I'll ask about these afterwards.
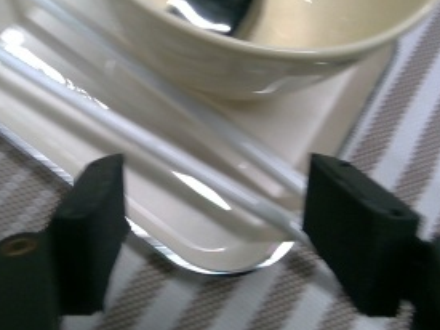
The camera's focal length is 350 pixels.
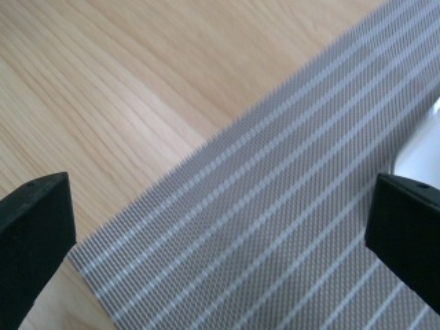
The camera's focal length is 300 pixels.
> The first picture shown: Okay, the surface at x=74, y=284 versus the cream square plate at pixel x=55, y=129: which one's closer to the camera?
The surface at x=74, y=284
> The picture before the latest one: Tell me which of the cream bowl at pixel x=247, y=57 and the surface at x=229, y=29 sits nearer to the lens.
The cream bowl at pixel x=247, y=57
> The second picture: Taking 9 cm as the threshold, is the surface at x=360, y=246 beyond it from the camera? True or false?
True
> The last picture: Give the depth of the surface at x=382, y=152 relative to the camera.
17.6 cm
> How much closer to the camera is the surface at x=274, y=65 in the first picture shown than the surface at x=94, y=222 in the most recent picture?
5.4 cm
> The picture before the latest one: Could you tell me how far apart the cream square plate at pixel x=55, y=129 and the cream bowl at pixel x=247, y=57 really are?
8.8 cm
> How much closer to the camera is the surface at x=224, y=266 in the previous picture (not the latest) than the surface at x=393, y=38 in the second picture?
8.6 cm
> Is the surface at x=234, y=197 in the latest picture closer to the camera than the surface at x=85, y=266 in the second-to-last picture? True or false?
False
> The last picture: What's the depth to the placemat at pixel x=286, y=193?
16.1 cm
